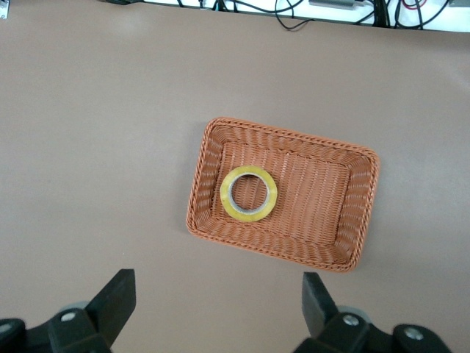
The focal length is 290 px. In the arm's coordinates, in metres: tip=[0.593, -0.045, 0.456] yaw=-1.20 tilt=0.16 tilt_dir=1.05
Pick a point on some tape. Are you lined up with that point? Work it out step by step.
Tape: at (244, 215)
Where the gripper would land: (254, 217)
Gap right in the image ~ -0.021 m
Gap up in the image ~ 0.005 m
Image right, in the arm's axes = (cos(yaw), sin(yaw)) = (cos(-1.20), sin(-1.20)) = (0.362, -0.932)
Image up, in the arm's axes = (-sin(yaw), cos(yaw)) = (0.932, 0.362)
Move = gap right * image right + gap up * image up = -0.021 * (0.362, -0.932) + 0.005 * (0.932, 0.362) = (-0.003, 0.021) m
Goal = tip + move = (0.593, -0.045) + (-0.003, 0.021) = (0.590, -0.024) m
Length of the move = sqrt((-0.003)**2 + 0.021**2) = 0.021 m
Lined up (within 0.02 m)? 0.021 >= 0.02, so no
